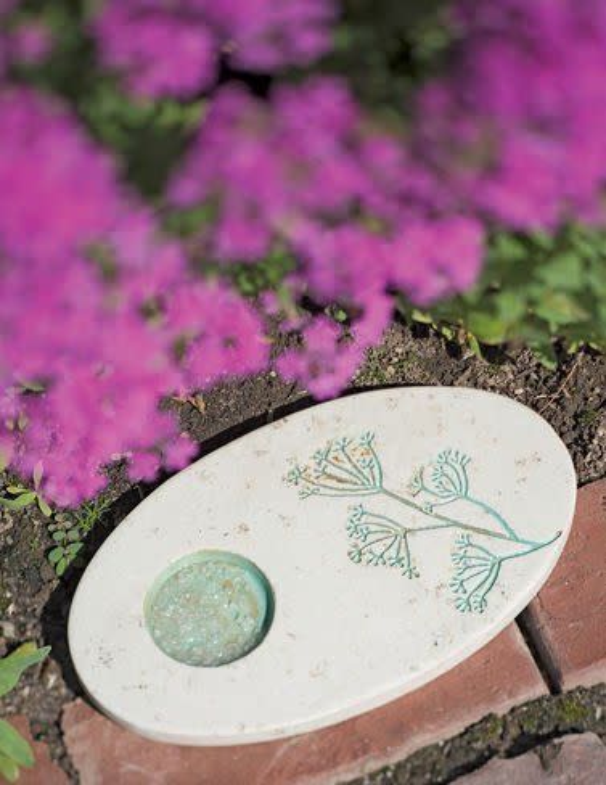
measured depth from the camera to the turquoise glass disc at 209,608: 41.8 inches
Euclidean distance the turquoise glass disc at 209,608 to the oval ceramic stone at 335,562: 3.3 inches
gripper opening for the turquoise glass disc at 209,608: 2.8 inches
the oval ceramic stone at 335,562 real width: 7.3 inches
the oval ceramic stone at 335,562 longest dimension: 13.1 inches
